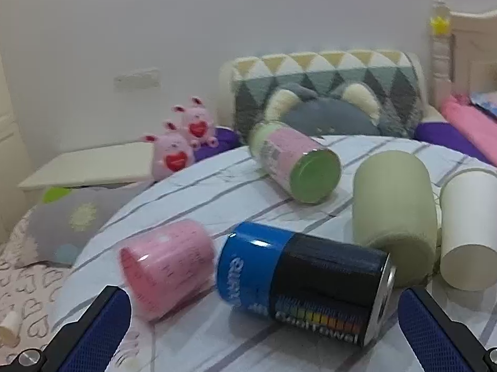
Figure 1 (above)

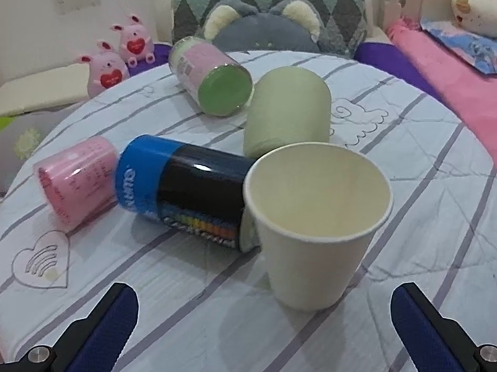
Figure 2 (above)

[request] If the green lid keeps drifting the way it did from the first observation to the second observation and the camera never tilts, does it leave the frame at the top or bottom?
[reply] Top
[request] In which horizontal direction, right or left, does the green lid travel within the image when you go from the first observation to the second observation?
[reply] Left
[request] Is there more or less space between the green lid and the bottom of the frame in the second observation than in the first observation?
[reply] More
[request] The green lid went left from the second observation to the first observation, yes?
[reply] No
